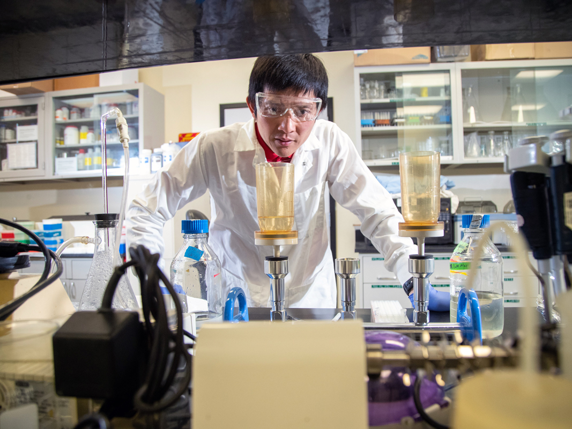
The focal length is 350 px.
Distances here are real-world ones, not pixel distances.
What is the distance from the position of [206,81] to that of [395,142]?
6.36 feet

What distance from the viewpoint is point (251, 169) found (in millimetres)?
1515

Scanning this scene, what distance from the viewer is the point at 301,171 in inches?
59.3

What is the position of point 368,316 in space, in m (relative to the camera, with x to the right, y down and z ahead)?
(0.21, 0.26, 0.88)

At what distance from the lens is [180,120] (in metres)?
3.64

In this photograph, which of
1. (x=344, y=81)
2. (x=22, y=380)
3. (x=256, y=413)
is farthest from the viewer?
(x=344, y=81)

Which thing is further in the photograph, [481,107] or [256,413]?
[481,107]

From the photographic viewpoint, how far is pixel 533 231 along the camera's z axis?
0.39 metres

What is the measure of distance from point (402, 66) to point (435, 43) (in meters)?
2.62

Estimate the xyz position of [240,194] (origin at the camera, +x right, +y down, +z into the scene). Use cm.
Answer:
(-19, -9, 151)

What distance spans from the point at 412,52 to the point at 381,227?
222 cm

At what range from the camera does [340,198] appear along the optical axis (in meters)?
1.52

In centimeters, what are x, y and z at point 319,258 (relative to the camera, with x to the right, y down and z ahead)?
(16, 20, 164)

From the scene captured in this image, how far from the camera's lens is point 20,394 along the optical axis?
15.5 inches

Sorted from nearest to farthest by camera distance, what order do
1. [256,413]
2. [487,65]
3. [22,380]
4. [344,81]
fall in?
[256,413] < [22,380] < [487,65] < [344,81]

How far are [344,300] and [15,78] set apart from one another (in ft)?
2.49

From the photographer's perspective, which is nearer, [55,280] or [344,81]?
[55,280]

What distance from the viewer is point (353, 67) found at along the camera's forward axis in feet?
10.9

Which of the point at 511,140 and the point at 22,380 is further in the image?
the point at 511,140

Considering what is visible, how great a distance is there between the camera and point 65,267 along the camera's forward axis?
3.04 m

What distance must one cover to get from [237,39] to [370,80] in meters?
2.72

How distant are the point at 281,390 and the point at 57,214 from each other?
4180 mm

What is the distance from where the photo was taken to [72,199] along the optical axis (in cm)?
371
